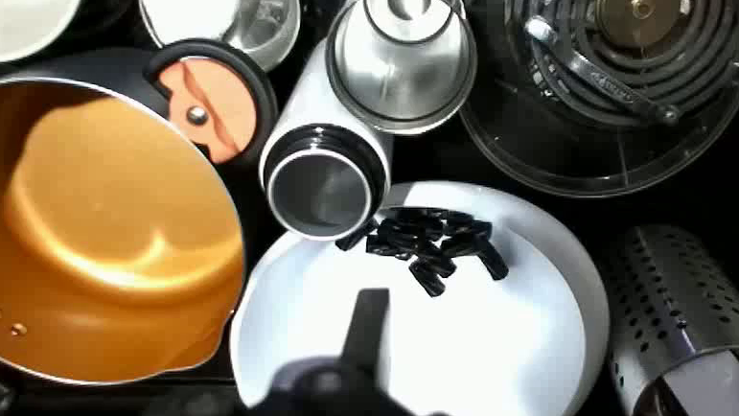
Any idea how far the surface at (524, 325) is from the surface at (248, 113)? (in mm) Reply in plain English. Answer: Just about 317 mm.
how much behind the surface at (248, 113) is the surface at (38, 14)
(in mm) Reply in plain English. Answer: The surface at (38, 14) sits 86 mm further back.
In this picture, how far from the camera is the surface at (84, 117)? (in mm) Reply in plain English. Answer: Looks like 591 mm.
